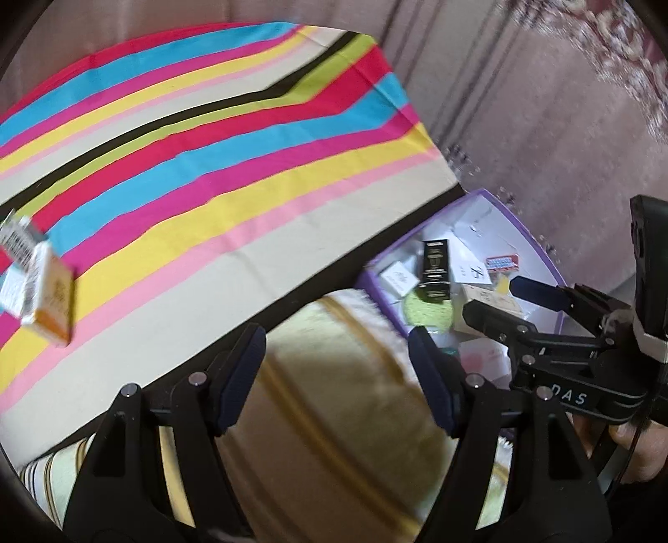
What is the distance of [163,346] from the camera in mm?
145

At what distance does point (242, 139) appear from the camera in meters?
0.292

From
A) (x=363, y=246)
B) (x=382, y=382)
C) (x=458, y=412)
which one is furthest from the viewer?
(x=363, y=246)

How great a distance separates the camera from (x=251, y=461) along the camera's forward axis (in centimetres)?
8.9

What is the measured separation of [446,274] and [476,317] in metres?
0.161

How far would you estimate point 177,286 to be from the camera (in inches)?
6.78

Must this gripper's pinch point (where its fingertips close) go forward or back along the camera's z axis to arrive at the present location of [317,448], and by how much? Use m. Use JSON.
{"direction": "back", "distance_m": 0.033}

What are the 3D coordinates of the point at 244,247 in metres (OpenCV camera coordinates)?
(-0.078, -0.013, 0.207)

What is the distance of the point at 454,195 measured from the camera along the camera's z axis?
0.341 meters

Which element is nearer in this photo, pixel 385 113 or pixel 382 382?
pixel 382 382

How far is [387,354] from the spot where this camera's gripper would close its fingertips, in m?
0.047

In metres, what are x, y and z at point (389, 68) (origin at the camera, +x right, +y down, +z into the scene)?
(0.090, -0.340, 0.349)

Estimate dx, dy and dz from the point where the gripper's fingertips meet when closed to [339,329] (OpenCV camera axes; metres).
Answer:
(0.001, 0.008, 0.032)

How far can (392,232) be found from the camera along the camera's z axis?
260 millimetres

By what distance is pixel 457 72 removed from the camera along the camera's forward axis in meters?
0.664

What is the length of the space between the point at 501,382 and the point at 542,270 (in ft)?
0.668

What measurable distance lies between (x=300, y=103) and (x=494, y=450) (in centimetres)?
49.4

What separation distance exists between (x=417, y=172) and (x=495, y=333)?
27.9cm

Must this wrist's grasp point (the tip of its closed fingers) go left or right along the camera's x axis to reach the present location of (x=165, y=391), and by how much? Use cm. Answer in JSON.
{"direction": "left", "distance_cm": 6.2}

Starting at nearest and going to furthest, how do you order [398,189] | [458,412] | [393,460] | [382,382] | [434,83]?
[458,412], [393,460], [382,382], [398,189], [434,83]

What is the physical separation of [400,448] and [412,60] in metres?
0.802

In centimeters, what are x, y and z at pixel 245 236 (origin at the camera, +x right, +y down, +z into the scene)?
(-8.0, -2.3, 21.3)

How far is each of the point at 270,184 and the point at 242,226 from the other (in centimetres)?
6.4

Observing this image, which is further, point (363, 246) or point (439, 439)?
point (363, 246)

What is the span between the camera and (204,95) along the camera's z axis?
0.343 m

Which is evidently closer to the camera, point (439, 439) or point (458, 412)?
point (458, 412)

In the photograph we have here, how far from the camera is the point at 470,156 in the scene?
0.827m
